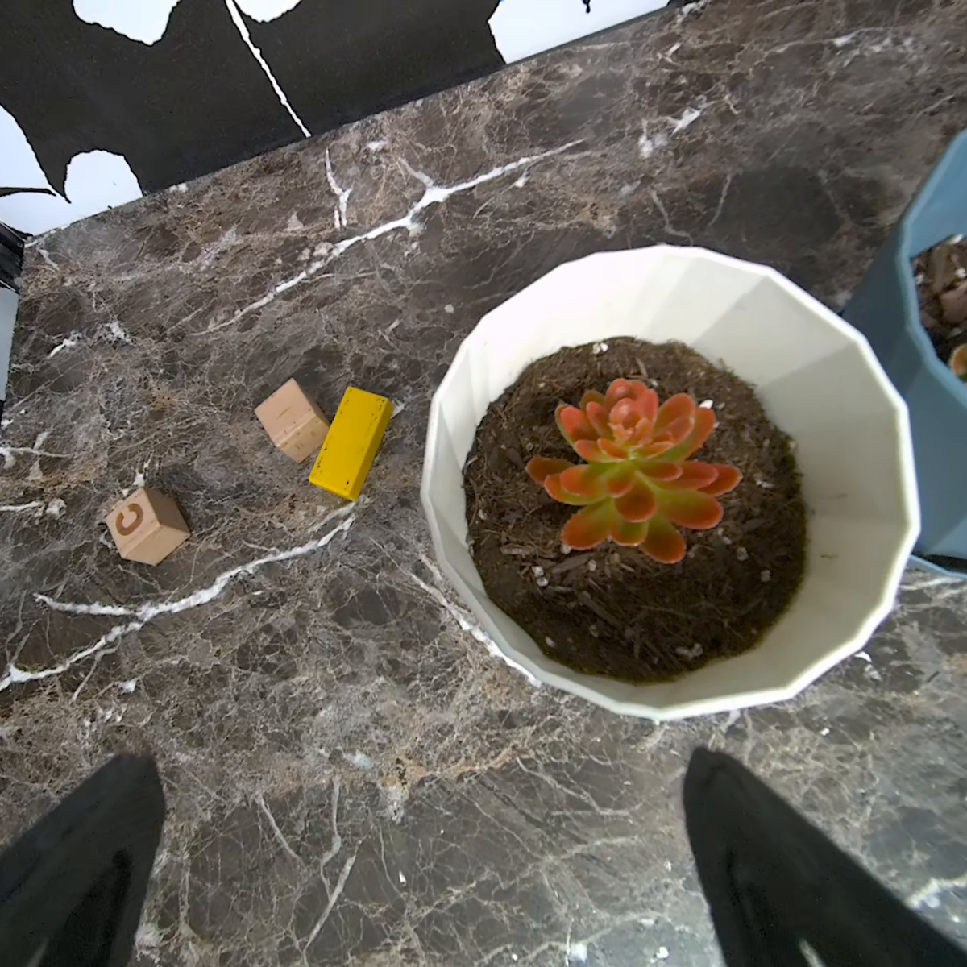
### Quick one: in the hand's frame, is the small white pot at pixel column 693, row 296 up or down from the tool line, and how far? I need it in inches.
2.1 up

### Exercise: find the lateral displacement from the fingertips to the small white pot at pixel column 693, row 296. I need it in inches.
3.8 right

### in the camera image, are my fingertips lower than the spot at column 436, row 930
no

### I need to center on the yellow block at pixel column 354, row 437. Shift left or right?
left

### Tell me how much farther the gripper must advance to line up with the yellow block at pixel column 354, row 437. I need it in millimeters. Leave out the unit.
227

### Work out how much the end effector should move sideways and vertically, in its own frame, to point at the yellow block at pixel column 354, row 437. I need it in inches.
1.5 left, 1.5 down

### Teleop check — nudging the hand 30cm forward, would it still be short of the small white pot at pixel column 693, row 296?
no

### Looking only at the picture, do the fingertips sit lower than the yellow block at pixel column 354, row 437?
yes

